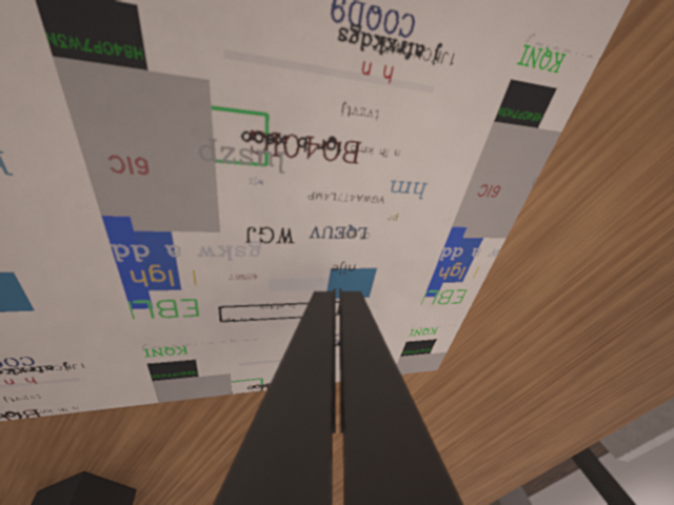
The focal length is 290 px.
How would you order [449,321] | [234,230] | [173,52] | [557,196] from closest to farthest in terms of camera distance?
[173,52], [234,230], [557,196], [449,321]

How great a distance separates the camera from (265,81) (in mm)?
75

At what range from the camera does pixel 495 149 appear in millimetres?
100

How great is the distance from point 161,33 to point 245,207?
4.5 centimetres

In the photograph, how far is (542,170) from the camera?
0.110 meters

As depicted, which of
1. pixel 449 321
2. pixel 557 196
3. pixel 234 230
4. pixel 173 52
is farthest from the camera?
pixel 449 321

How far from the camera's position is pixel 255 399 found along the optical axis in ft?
0.488

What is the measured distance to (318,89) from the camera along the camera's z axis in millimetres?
79

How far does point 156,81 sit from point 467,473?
39.3cm

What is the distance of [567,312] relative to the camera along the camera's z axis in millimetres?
169

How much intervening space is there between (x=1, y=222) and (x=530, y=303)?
212 mm

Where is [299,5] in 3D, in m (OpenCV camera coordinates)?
(-0.009, -0.058, 0.068)

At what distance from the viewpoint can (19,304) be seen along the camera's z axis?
93 mm

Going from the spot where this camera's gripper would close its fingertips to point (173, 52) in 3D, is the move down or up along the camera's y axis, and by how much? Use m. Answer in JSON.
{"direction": "up", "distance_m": 0.062}

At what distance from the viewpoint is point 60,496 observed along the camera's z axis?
5.63 inches

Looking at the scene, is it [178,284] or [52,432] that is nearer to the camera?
[178,284]

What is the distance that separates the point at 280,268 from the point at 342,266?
0.024m

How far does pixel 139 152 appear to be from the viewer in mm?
77

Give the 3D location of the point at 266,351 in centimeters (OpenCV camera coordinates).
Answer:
(-3.1, 4.5, 13.1)

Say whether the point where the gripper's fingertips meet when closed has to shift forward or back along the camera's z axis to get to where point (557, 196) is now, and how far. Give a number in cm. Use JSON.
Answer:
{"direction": "forward", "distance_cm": 2.7}

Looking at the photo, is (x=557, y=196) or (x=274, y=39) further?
(x=557, y=196)

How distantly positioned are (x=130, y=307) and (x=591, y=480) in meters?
2.058

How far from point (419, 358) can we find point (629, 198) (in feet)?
0.398

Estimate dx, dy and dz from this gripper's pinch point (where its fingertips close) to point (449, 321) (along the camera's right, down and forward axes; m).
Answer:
(0.057, 0.019, 0.057)

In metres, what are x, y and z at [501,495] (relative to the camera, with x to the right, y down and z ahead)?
(0.215, 0.317, 0.381)

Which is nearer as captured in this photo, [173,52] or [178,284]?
[173,52]

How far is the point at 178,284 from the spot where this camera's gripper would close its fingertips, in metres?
0.057
